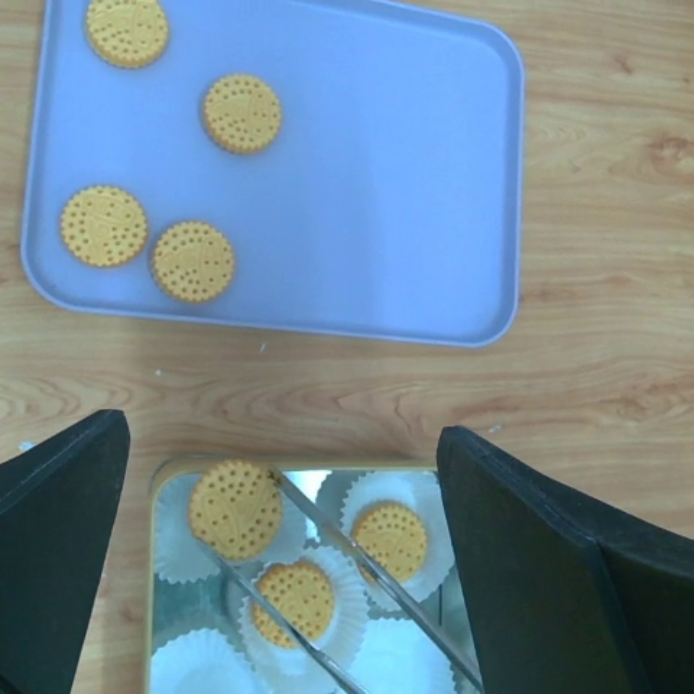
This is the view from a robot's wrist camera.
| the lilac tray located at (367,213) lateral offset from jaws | 50 mm right |
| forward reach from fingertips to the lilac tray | 246 mm |
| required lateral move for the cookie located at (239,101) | left |
